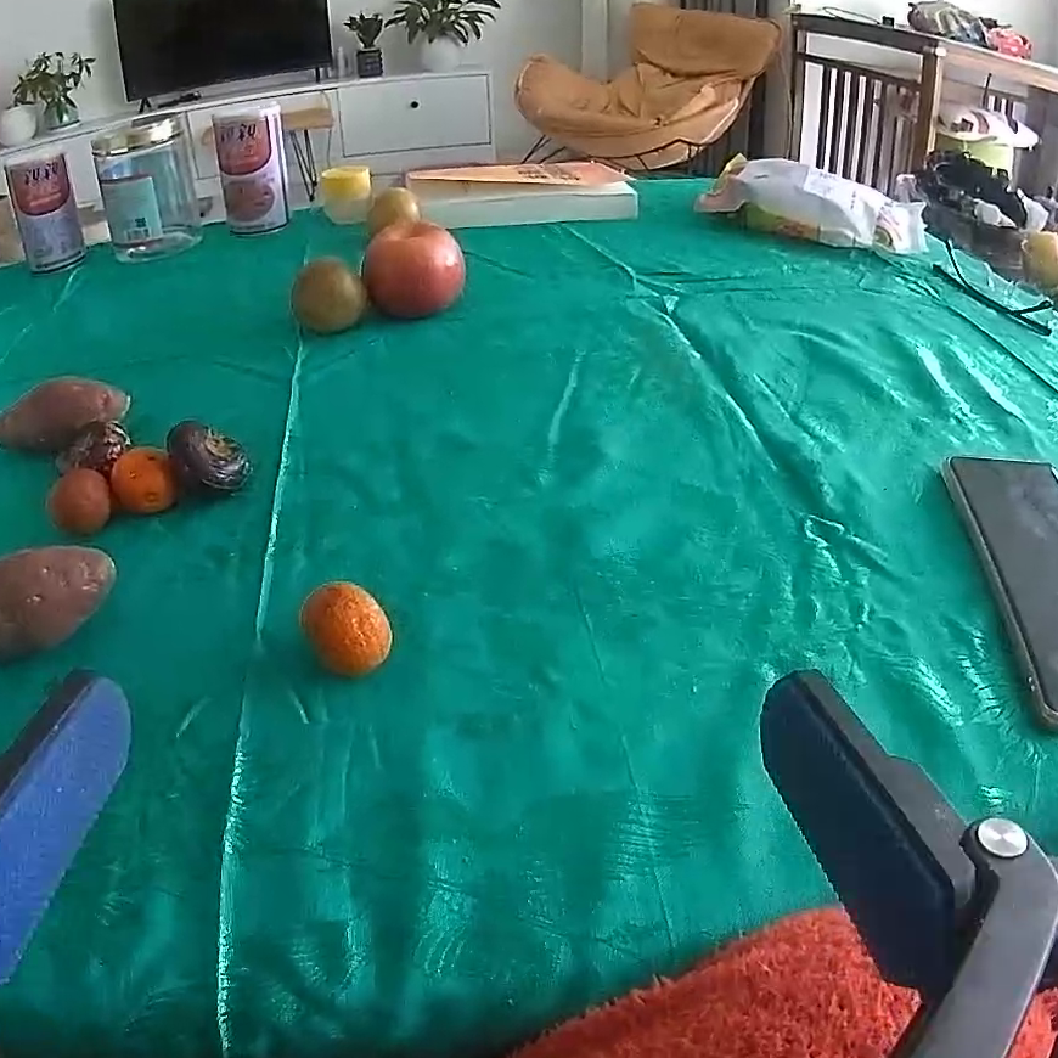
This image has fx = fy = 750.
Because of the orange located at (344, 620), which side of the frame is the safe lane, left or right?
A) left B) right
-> B
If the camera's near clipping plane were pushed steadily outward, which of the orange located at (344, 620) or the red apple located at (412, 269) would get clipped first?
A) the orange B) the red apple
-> A
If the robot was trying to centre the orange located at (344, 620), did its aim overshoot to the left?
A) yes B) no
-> B
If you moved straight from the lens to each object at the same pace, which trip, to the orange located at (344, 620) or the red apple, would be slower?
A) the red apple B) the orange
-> A
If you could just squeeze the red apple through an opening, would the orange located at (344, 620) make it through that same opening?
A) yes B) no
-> A
